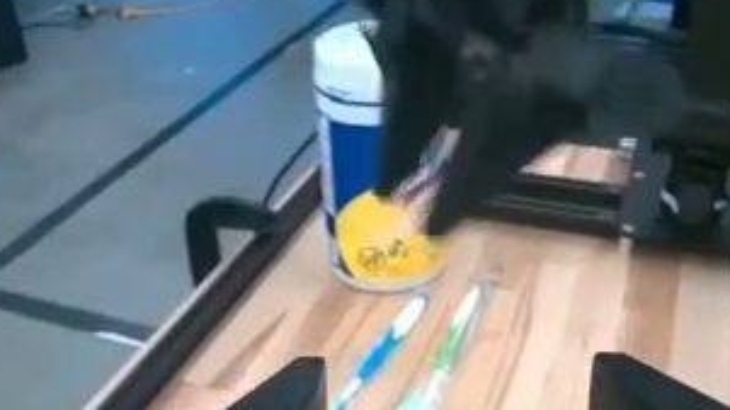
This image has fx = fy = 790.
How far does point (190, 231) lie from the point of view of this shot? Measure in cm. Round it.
Estimated at 76cm.
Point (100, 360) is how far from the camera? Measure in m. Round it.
The camera is 1.92m from point (100, 360).
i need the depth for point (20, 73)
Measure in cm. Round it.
It's about 360cm away.
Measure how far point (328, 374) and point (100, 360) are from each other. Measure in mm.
Close to 1481mm.
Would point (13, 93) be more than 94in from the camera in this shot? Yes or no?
Yes
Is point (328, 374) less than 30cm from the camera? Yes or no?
No
